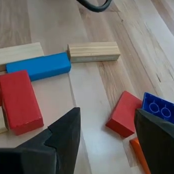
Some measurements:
Question: fingers -> the red block @ 123,120: lateral, vertical, depth?
(A) right 2.3 cm / down 4.2 cm / forward 6.0 cm
(B) left 2.3 cm / up 4.2 cm / forward 6.0 cm
(C) right 2.3 cm / up 4.2 cm / forward 6.0 cm
(D) left 2.3 cm / down 4.2 cm / forward 6.0 cm
Answer: (A) right 2.3 cm / down 4.2 cm / forward 6.0 cm

Question: What's the left-right separation from the fingertips to the blue block @ 160,110?
(A) right 7.3 cm
(B) left 7.3 cm
Answer: (A) right 7.3 cm

Question: Distance from the jaw tips to the blue block @ 160,110 along the approach axis?
(A) 8.1 cm
(B) 3.7 cm
Answer: (A) 8.1 cm

